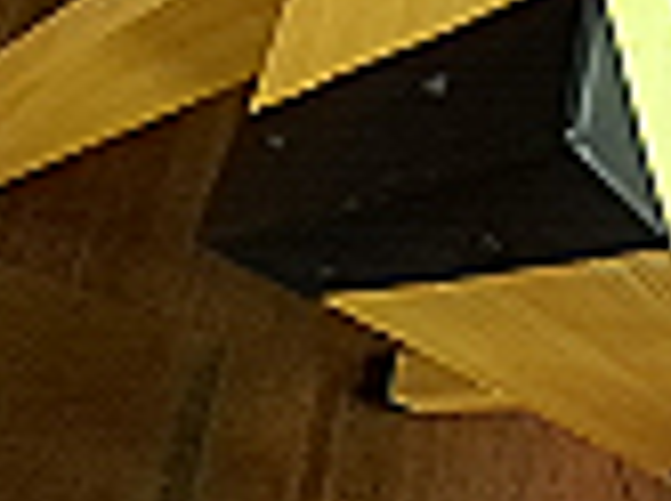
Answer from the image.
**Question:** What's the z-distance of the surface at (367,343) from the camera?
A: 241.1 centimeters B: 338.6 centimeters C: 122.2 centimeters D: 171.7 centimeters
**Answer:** C

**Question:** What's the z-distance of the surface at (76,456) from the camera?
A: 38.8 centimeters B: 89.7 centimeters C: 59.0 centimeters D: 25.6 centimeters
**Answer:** B

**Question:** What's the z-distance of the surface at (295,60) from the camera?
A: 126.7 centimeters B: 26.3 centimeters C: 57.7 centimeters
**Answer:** B

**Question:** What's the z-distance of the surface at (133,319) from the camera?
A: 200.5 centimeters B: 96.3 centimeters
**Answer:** B

